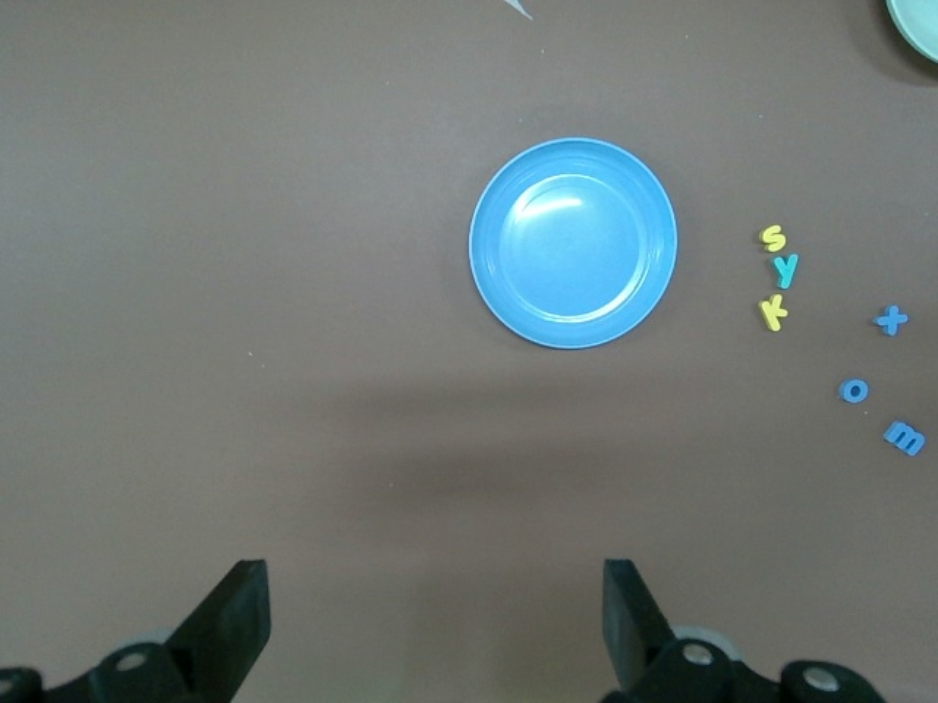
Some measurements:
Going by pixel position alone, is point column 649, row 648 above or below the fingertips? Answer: below
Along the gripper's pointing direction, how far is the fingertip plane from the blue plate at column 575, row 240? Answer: about 40.7 cm
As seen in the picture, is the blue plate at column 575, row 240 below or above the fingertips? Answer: above
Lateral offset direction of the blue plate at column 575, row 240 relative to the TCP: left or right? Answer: right
